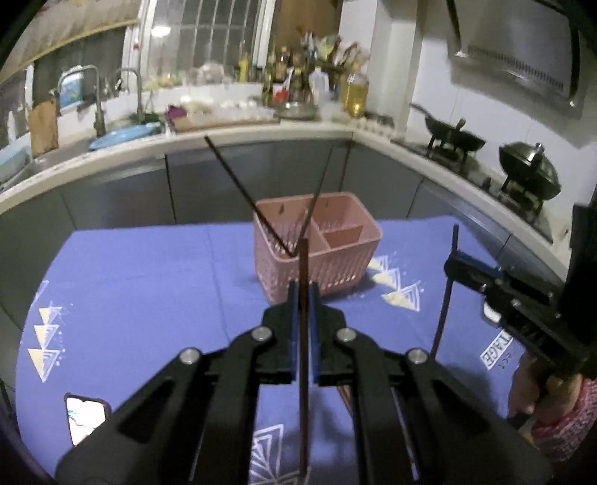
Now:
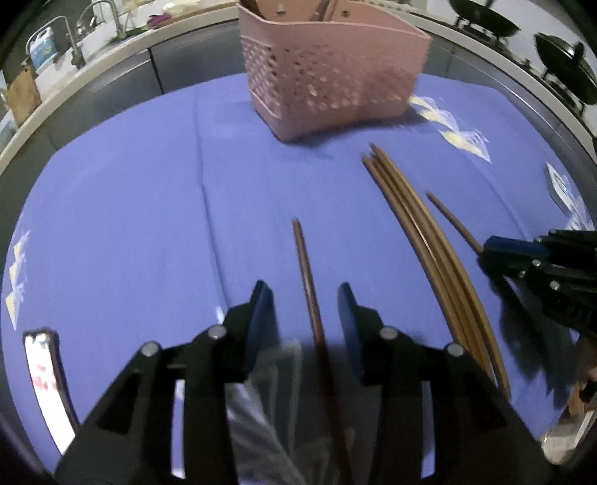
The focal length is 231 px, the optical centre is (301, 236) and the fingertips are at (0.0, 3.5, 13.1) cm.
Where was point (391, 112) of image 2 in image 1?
[348, 285]
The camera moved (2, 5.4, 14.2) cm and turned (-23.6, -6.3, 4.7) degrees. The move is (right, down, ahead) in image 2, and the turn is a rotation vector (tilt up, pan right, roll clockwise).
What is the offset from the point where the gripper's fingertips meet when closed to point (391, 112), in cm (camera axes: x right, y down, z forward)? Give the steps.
Same point in image 1: (348, 285)
Lens distortion: too large to triangulate
Estimated depth: about 20.2 cm
Right of the camera: about 9.4 cm
Down from the camera: about -12.9 cm
Offset = (right, down, depth) - fingertips = (9.4, -12.9, 20.2) - (0.0, 3.5, 13.1) = (9.4, -16.4, 7.1) cm
Would the fingertips close on that exact spot? no
